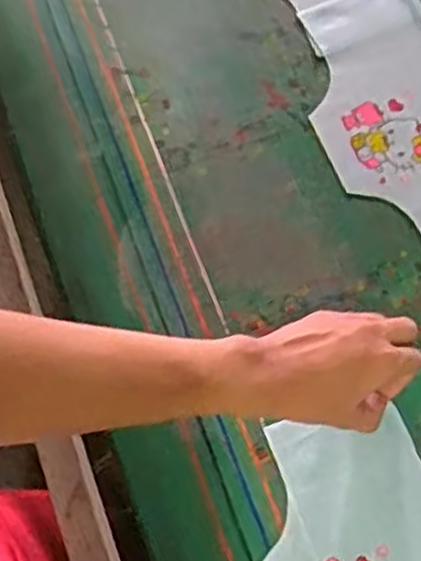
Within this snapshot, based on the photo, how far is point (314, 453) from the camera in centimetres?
61.9

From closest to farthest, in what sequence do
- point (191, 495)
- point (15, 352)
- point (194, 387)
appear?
1. point (15, 352)
2. point (194, 387)
3. point (191, 495)

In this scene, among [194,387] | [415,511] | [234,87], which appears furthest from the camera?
[234,87]

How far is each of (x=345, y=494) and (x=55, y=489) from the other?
0.767ft

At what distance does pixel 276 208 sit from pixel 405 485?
27.6 centimetres

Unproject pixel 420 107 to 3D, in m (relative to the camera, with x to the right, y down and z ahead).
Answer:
(0.202, -0.165, 0.751)

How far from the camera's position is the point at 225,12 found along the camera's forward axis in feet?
2.664

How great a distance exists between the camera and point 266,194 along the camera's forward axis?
72.5cm

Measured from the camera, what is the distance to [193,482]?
66.1 centimetres

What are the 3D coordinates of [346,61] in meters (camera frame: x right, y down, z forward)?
(0.134, -0.214, 0.779)

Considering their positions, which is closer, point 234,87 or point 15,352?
point 15,352

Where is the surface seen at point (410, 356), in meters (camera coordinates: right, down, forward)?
(0.154, 0.059, 0.588)

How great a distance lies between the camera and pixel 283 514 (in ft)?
1.990

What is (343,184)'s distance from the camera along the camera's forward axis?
72.2cm

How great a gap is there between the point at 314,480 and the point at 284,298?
164 millimetres

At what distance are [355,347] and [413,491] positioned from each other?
136mm

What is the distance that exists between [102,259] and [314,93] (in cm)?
26.0

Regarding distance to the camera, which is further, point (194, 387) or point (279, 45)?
point (279, 45)

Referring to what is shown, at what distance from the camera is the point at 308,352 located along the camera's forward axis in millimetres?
566

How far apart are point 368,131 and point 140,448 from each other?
363 mm

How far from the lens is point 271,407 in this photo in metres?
0.554

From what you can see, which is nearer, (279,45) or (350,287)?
(350,287)

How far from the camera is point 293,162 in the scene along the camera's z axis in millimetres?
734
